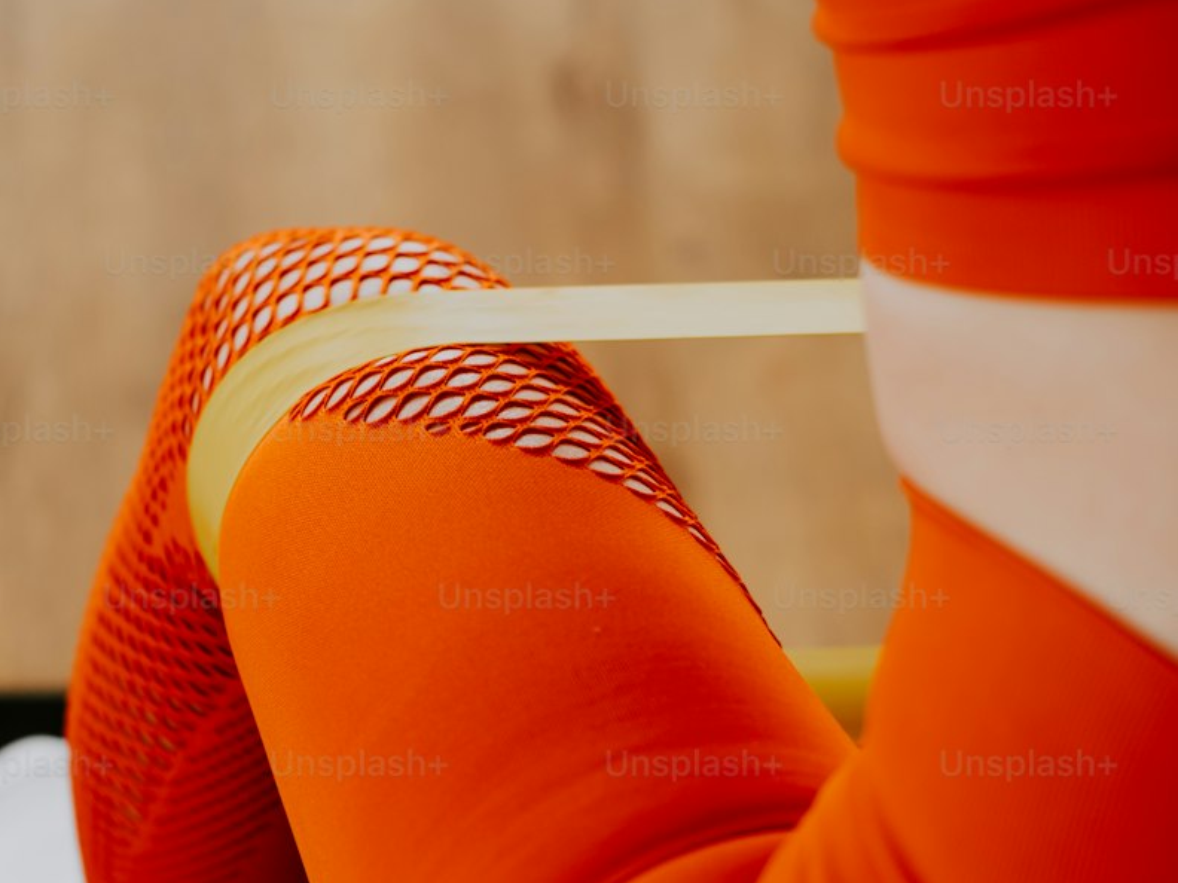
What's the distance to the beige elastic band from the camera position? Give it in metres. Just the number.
0.851
